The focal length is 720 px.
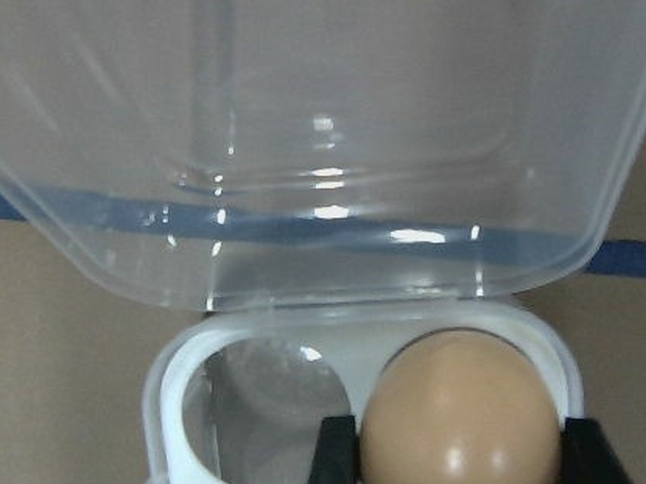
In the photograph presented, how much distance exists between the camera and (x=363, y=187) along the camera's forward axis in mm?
192

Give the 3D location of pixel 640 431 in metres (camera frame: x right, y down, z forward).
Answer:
(0.087, 0.053, 0.193)

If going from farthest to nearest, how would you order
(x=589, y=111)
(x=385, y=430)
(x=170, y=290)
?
1. (x=170, y=290)
2. (x=589, y=111)
3. (x=385, y=430)

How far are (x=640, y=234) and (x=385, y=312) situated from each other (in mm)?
70

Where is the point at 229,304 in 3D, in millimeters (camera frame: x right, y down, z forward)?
(-25, 17, 197)

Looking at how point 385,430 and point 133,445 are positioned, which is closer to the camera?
point 385,430

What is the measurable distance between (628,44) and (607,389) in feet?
0.302

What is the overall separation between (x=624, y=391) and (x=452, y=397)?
0.074m

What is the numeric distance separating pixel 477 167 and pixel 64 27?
111 millimetres

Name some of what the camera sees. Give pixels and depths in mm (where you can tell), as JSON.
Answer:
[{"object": "egg", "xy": [458, 448], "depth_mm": 139}, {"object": "clear lid", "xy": [277, 72]}]

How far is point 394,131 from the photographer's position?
0.188 meters

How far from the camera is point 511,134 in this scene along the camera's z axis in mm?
185

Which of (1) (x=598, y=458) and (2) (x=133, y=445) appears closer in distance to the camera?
(1) (x=598, y=458)

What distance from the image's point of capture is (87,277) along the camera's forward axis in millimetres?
203

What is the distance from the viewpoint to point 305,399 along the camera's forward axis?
0.200 metres

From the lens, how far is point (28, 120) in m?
0.196

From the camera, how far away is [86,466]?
214mm

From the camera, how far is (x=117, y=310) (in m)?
0.204
